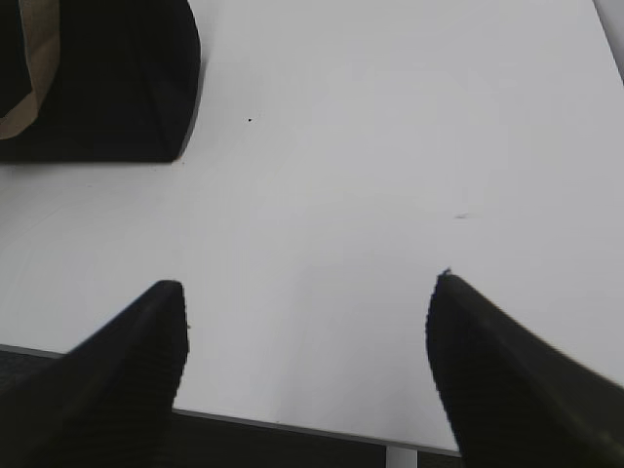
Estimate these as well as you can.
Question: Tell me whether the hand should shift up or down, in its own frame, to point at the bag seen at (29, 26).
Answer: up

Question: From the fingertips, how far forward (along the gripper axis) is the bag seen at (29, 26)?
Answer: 25.0 centimeters

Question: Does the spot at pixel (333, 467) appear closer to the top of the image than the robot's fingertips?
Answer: no

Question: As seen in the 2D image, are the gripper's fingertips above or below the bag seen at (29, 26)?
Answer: below

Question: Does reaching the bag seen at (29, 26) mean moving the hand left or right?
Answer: left

